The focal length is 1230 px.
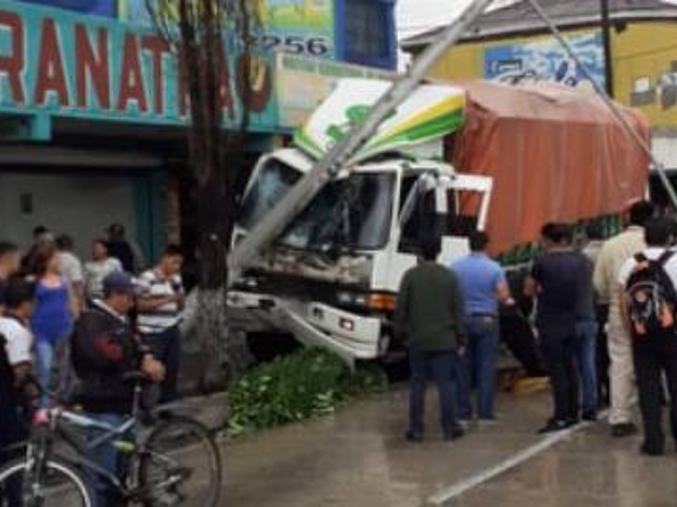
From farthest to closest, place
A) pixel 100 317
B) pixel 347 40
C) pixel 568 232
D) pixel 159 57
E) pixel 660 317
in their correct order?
1. pixel 347 40
2. pixel 159 57
3. pixel 568 232
4. pixel 660 317
5. pixel 100 317

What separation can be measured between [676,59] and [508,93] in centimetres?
2397

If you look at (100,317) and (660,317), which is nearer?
(100,317)

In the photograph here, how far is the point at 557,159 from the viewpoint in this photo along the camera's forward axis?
15.1 metres

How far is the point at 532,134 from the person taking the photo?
14.6 m

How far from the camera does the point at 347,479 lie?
8.50m

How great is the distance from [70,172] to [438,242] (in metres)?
7.66

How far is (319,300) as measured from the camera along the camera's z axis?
12592mm

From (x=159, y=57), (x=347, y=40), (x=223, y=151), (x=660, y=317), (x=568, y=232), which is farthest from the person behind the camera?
(x=347, y=40)

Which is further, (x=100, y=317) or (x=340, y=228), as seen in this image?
(x=340, y=228)

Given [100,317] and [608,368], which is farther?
[608,368]

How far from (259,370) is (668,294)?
14.1ft

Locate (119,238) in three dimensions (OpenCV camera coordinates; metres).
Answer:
(-2.71, -0.19, 15.44)

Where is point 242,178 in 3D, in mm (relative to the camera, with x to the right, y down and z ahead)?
(-1355, -1067, 17446)

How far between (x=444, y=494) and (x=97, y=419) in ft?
7.45

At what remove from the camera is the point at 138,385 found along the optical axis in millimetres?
7130

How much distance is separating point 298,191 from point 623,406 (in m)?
4.55

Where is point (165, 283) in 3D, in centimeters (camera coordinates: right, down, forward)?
(-150, 26, 1074)

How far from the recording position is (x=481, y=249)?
34.4 ft

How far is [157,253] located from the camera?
19.2 m

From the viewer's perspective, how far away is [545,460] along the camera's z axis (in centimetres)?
869

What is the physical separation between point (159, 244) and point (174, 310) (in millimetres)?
8390

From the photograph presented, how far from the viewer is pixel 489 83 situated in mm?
14999
